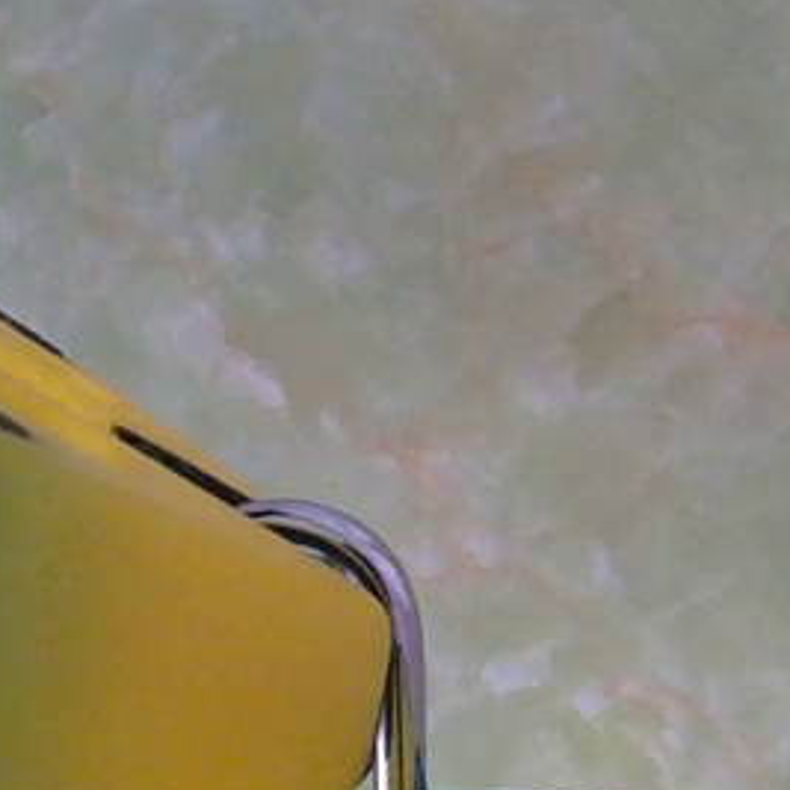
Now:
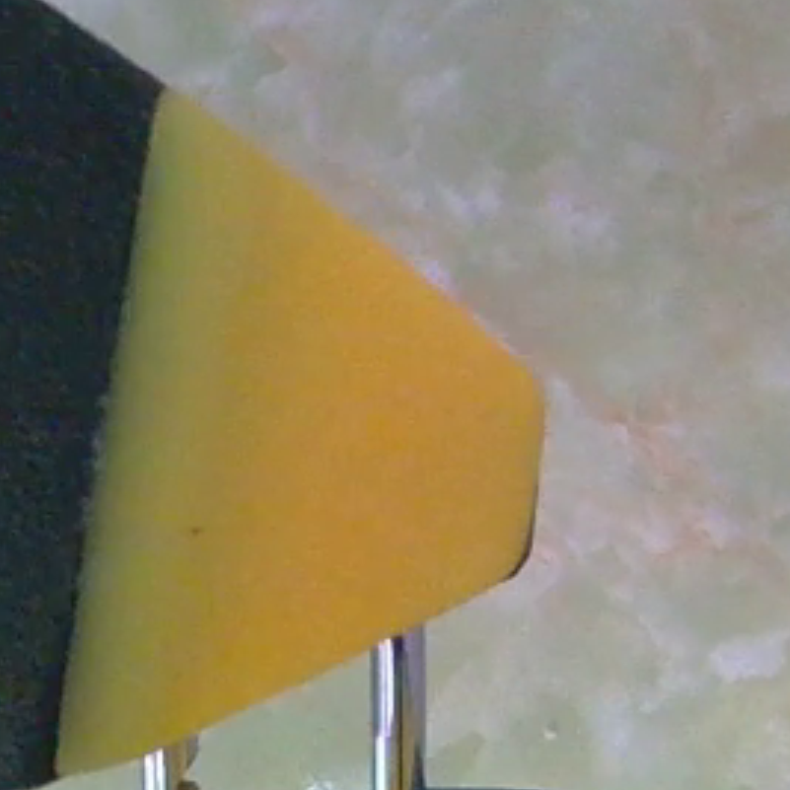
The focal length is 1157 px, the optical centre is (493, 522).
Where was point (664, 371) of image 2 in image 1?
[425, 400]
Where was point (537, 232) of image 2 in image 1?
[300, 270]
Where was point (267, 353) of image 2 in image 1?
moved
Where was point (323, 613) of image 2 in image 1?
moved
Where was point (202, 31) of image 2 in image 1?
out of view
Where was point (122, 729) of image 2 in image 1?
moved
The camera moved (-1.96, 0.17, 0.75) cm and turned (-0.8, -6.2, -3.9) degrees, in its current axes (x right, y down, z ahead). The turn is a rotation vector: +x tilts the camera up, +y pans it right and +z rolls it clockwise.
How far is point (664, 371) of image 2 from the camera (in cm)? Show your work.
Same point in image 1: (425, 400)
Lens distortion: small
Without the rotation = (425, 400) rotated by (0.8, 6.2, 3.9) degrees = (559, 384)
Parallax in x = 559 - 664 = -105 px
Pixels from centre = 559 - 493 = 66 px
Depth = (focal length * move right - pixels from centre * move ahead) / parallax = (1157 * (-1.96) - 66 * 0.75) / (-105) = (-2267.72 - 49.5) / (-105) = -2317.22 / (-105) = 22.1 cm
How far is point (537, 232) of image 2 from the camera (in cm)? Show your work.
Same point in image 1: (300, 270)
Lens distortion: small
Without the rotation = (300, 270) rotated by (0.8, 6.2, 3.9) degrees = (444, 248)
Parallax in x = 444 - 537 = -93 px
Pixels from centre = 444 - 493 = -49 px
Depth = (focal length * move right - pixels from centre * move ahead) / parallax = (1157 * (-1.96) - (-49) * 0.75) / (-93) = (-2267.72 - (-36.75)) / (-93) = -2230.97 / (-93) = 24.0 cm
